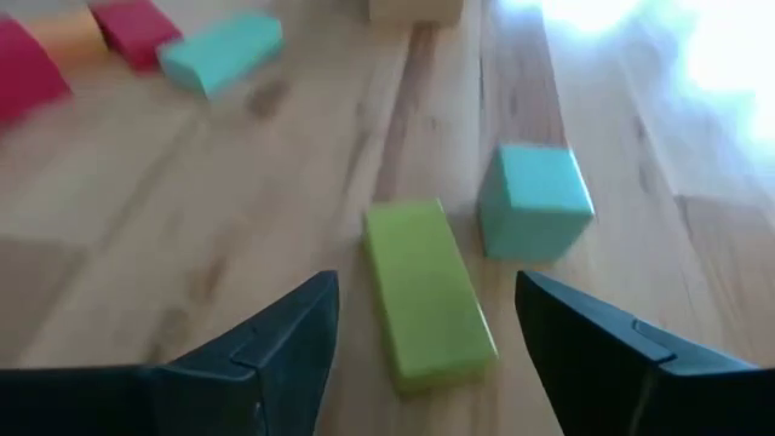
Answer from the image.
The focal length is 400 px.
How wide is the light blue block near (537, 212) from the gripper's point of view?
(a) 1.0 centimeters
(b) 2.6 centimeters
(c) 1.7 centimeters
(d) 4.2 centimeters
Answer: (d) 4.2 centimeters
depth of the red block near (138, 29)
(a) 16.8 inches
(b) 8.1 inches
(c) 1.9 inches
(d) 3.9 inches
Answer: (b) 8.1 inches
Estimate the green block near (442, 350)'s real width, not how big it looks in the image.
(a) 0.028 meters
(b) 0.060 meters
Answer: (a) 0.028 meters
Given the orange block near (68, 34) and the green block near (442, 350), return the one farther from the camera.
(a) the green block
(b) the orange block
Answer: (b) the orange block
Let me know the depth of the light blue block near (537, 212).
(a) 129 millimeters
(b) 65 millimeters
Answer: (a) 129 millimeters
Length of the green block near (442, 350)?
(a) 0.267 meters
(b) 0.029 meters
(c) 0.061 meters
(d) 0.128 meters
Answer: (c) 0.061 meters
